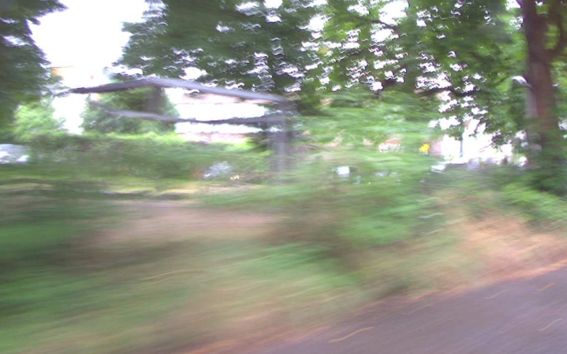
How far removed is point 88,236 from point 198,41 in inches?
84.3

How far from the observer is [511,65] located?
2067 cm

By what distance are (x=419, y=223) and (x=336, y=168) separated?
74.4 inches

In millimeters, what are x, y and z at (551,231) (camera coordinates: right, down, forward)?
(4643, 899, 8472)

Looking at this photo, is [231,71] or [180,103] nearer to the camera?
[231,71]

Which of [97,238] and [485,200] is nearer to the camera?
[97,238]

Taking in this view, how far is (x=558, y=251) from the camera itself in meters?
7.72

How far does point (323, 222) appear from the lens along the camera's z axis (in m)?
5.96

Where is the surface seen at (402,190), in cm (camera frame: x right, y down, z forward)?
(138, 15, 568)

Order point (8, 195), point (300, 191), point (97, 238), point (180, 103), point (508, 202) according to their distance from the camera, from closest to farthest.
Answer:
point (8, 195) < point (97, 238) < point (300, 191) < point (508, 202) < point (180, 103)

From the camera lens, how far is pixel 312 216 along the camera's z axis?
253 inches

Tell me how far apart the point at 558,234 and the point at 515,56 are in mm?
13245

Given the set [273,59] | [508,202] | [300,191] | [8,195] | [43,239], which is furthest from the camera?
[273,59]

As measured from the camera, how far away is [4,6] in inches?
137

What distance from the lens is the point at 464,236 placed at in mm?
6758

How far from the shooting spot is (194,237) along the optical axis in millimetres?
6039

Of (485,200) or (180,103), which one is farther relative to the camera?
(180,103)

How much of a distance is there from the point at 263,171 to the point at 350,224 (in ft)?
4.10

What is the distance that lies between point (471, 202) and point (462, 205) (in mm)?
146

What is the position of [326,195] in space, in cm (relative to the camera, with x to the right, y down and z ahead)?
(47, 20, 546)

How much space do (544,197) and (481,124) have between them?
1491cm

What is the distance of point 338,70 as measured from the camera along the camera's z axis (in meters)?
22.1

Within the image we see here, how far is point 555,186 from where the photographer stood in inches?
416
